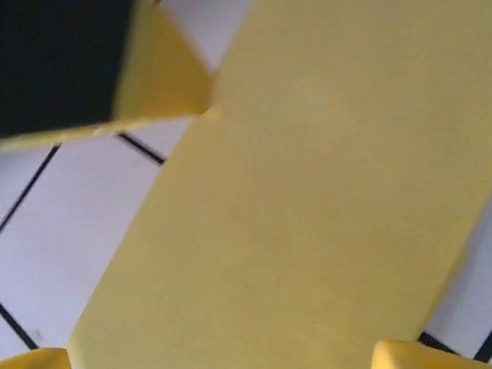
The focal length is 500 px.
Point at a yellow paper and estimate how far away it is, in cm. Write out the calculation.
Pixel: (301, 227)
Edge pixels: (217, 106), (464, 242)
Size in pixels = sqrt((464 - 217)**2 + (242 - 106)**2) = 282 px
True size ~ 9.3 cm
Distance from the camera = focal length * true size / size in pixels = 500 * 9.3 / 282 = 16.5 cm
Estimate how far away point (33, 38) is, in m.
0.12
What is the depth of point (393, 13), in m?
0.16
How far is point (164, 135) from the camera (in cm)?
22.6
